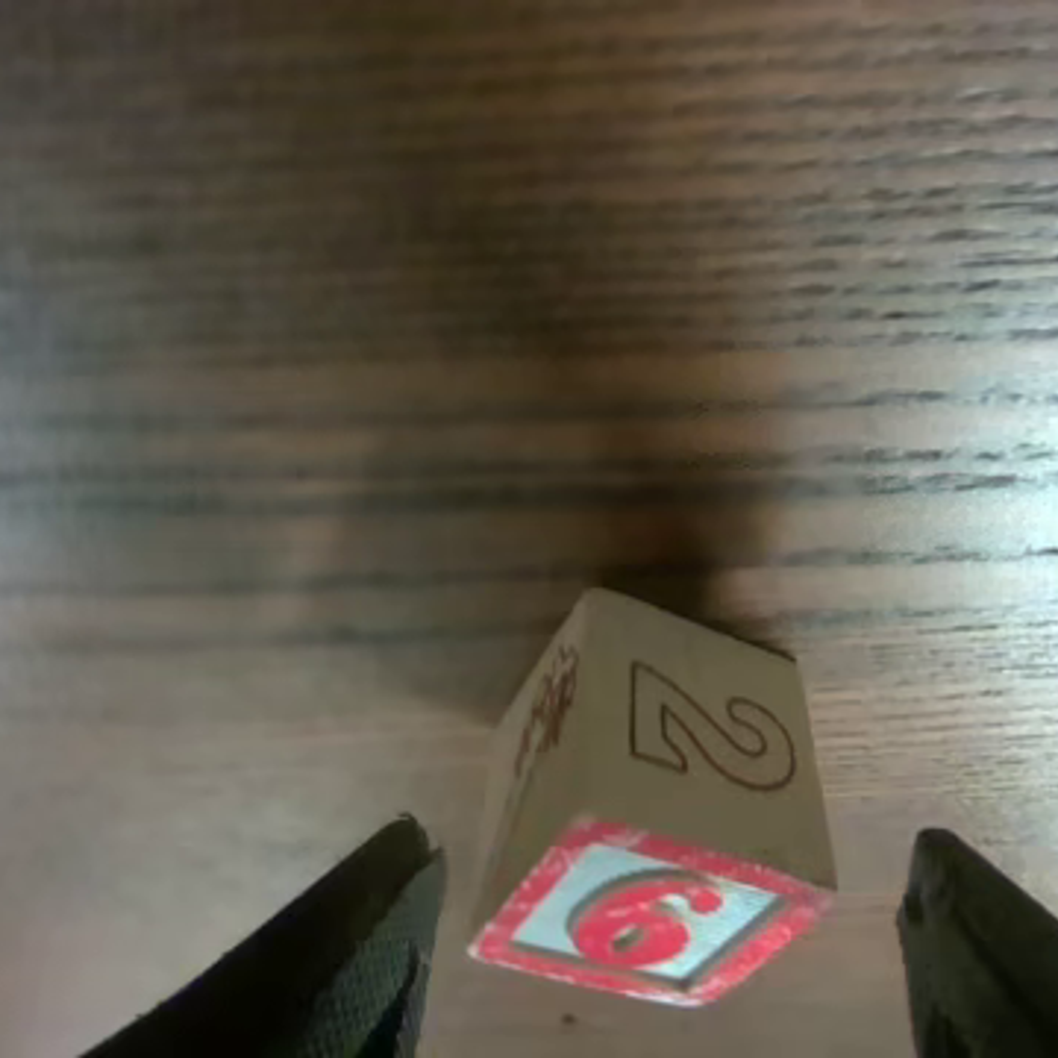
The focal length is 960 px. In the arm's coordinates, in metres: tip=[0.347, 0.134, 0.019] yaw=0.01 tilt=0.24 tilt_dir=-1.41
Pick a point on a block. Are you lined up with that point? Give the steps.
Block: pixel (656, 877)
Going straight down, the gripper lands at: (662, 876)
Error right in the picture: about -0.001 m
Error up in the picture: about 0.005 m
Picture right, in the arm's axes = (cos(yaw), sin(yaw)) = (cos(0.01), sin(0.01)) = (1.000, 0.010)
Picture up, in the arm's axes = (-sin(yaw), cos(yaw)) = (-0.010, 1.000)
Move = error right * picture right + error up * picture up = -0.001 * (1.000, 0.010) + 0.005 * (-0.010, 1.000) = (-0.001, 0.005) m
New position = tip + move = (0.347, 0.134) + (-0.001, 0.005) = (0.346, 0.139) m
Length of the move = sqrt((-0.001)^2 + 0.005^2) = 0.005 m
Lined up (within 0.02 m)? 0.005 < 0.02, so yes
